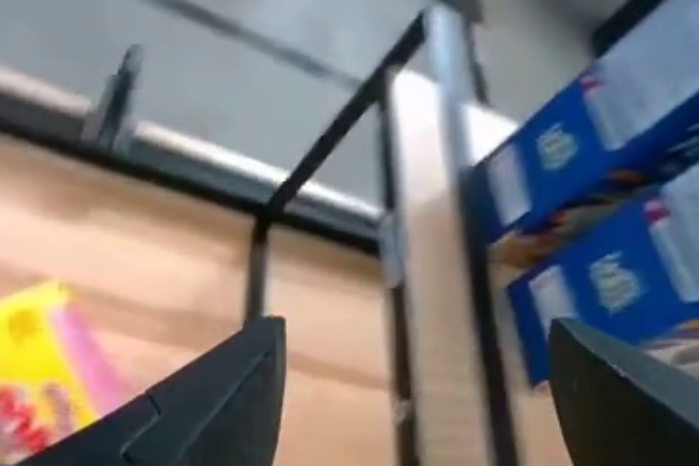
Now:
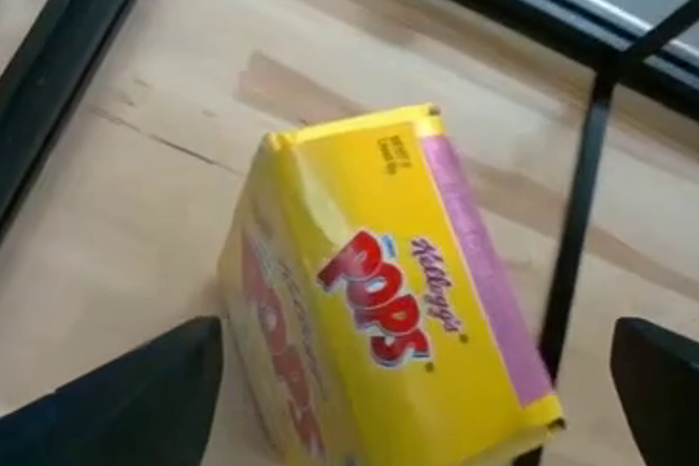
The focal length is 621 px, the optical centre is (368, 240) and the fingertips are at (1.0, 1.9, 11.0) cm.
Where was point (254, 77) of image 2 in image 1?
out of view
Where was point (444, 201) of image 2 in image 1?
[65, 351]
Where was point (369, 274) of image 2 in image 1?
[7, 416]
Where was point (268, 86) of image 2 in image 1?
out of view
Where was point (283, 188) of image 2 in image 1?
out of view
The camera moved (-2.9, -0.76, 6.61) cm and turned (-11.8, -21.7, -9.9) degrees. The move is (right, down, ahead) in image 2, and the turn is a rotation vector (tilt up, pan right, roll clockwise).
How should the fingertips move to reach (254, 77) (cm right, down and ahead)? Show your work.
Match in image 1: out of view, so can't triangulate
Depth ≈ 25.5 cm
Right of the camera = (x - centre x) × depth / focal length = (254 - 368) × 25.5 / 621 = -4.7 cm
Down from the camera = (y - centre y) × depth / focal length = (77 - 240) × 25.5 / 621 = -6.7 cm
From the fingertips = (right, down, depth) - fingertips = (-4.7, -6.7, 25.5) - (1.0, 1.9, 11.0) = (-5.7, -8.6, 14.5) cm
Is that point where the fingertips would close? no
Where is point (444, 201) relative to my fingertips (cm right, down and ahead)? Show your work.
Match in image 1: (65, 351)
Lens distortion: small
Corrected for the turn = (65, 351) rotated by (11.8, 21.7, 9.9) degrees = (320, 188)
Parallax in x = 320 - 444 = -124 px
Pixels from centre = 320 - 368 = -48 px
Depth = (focal length × move right - pixels from centre × move ahead) / parallax = (621 × (-2.9) - (-48) × 6.61) / (-124) = (-1800.9 - (-317.28)) / (-124) = -1483.62 / (-124) = 12.0 cm
Right of the camera = (x - centre x) × depth / focal length = (444 - 368) × 12.0 / 621 = 1.5 cm
Down from the camera = (y - centre y) × depth / focal length = (201 - 240) × 12.0 / 621 = -0.8 cm
From the fingertips = (right, down, depth) - fingertips = (1.5, -0.8, 12.0) - (1.0, 1.9, 11.0) = (0.5, -2.7, 1.0) cm
Is that point where the fingertips would close? no
